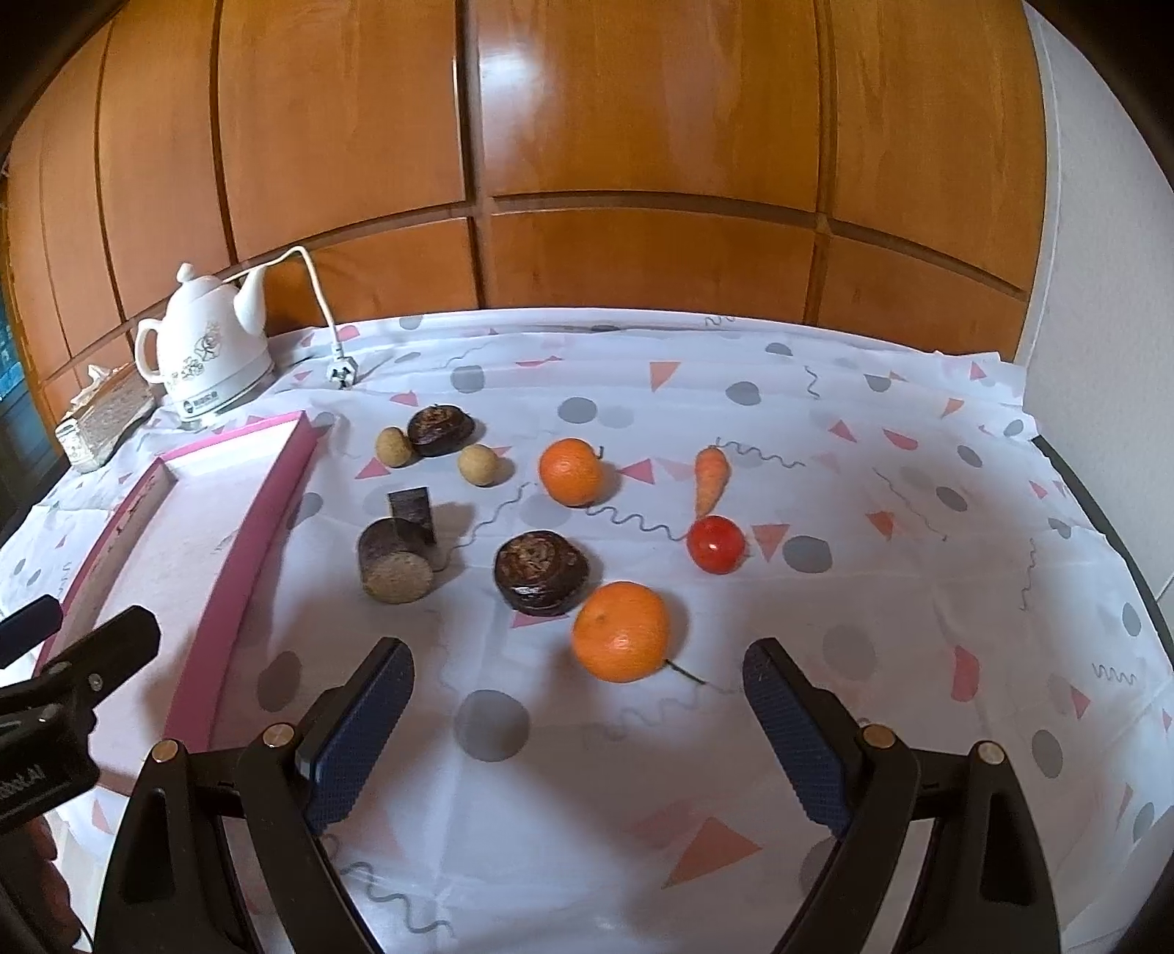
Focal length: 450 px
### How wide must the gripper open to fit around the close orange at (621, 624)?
about 3.8 centimetres

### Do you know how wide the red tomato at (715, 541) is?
about 2.9 centimetres

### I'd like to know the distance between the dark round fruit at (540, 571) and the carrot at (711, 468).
about 13.2 centimetres

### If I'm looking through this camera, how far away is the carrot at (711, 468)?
about 26.7 centimetres

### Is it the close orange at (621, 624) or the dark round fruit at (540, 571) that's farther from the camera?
the dark round fruit

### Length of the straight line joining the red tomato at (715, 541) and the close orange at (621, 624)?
about 7.5 centimetres

